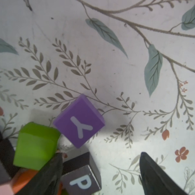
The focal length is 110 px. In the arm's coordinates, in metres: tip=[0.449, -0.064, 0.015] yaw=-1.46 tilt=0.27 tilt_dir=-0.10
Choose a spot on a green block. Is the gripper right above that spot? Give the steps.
Green block: at (36, 145)
Going straight down, the gripper lands at: (102, 145)
Gap right in the image ≈ -0.054 m
Gap up in the image ≈ 0.016 m
Image right, in the arm's axes = (cos(yaw), sin(yaw)) = (cos(-1.46), sin(-1.46)) = (0.111, -0.994)
Image up, in the arm's axes = (-sin(yaw), cos(yaw)) = (0.994, 0.111)
Move = gap right * image right + gap up * image up = -0.054 * (0.111, -0.994) + 0.016 * (0.994, 0.111) = (0.010, 0.055) m
Goal = tip + move = (0.449, -0.064) + (0.010, 0.055) = (0.459, -0.009) m
Length of the move = sqrt(0.010^2 + 0.055^2) = 0.056 m
Lined up (within 0.02 m)? 0.056 >= 0.02, so no
